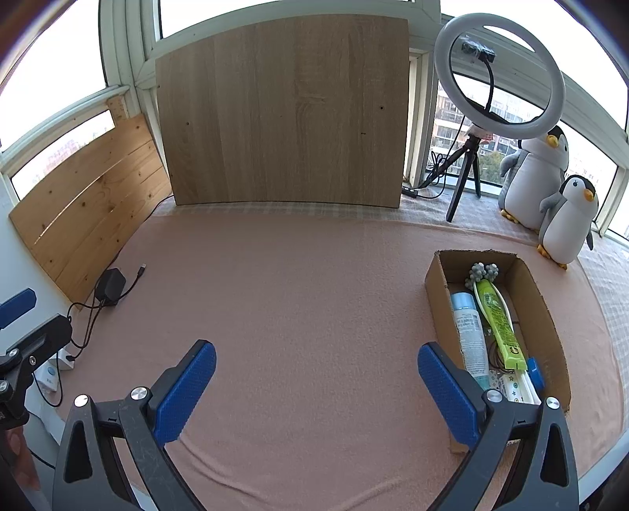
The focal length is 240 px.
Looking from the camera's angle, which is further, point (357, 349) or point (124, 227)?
point (124, 227)

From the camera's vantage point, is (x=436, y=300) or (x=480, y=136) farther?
(x=480, y=136)

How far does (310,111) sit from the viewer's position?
38.0cm

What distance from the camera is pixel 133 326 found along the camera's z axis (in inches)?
12.29

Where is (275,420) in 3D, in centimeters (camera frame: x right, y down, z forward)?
(-4.4, 16.2, 23.0)

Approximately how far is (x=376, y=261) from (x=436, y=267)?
0.348 feet

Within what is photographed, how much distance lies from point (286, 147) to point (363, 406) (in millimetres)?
453

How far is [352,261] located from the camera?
37.9cm

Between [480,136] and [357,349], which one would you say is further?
[480,136]

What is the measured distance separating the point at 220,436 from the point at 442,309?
30.2 cm

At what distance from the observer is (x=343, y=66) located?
314 millimetres

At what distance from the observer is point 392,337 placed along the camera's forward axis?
0.951 feet

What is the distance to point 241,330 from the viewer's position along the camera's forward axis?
1.011ft

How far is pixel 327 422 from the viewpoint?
227mm

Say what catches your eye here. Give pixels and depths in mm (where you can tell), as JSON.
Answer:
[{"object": "pale blue bottle", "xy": [468, 334], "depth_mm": 240}, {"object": "cardboard box", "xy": [540, 305]}, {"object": "green tube", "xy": [499, 324], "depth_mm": 233}, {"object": "tripod", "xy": [466, 161], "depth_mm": 389}, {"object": "grey bumpy ball", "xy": [482, 271], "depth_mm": 290}]

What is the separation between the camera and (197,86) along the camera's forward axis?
14.00 inches

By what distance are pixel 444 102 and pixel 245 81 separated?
1.430ft

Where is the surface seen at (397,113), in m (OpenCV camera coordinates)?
(0.150, -0.291, 0.354)
